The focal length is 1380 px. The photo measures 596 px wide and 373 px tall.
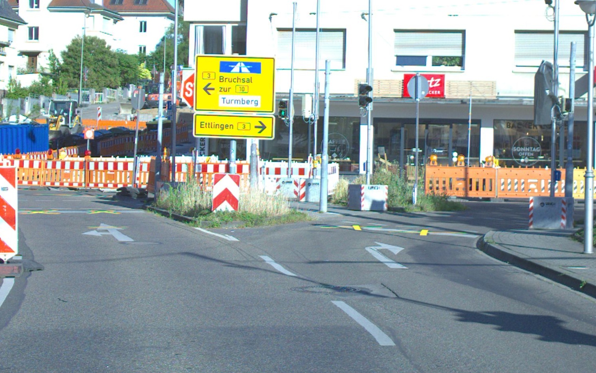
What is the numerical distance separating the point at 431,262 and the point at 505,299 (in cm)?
498

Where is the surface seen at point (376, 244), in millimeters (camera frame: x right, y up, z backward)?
(1256, -914, -22160)

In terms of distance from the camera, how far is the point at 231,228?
26404 millimetres

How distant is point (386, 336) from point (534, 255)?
28.6 ft

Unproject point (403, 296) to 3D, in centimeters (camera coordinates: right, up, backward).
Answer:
(112, -116, -1473)

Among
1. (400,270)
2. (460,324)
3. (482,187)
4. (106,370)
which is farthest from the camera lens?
(482,187)

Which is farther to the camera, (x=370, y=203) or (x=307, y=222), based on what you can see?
(x=370, y=203)

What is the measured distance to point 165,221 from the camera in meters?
27.8

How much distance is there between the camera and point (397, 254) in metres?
20.5

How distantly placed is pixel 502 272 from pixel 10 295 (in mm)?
6827

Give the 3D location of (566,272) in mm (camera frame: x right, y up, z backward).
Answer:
(3264, -1033, -16885)

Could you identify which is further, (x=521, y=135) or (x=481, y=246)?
(x=521, y=135)

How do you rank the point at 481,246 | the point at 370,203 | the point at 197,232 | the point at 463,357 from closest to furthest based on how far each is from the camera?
the point at 463,357, the point at 481,246, the point at 197,232, the point at 370,203

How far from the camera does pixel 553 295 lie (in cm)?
1496

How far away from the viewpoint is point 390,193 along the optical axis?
108ft

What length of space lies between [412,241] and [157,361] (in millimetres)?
13697

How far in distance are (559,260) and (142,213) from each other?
45.9 feet

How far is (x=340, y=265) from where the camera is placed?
61.6 feet

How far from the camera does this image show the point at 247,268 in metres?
18.0

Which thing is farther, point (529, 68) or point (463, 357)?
point (529, 68)

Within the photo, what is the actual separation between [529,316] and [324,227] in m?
14.0

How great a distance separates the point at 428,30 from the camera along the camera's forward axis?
160 ft

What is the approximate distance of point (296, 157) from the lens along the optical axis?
5000 cm
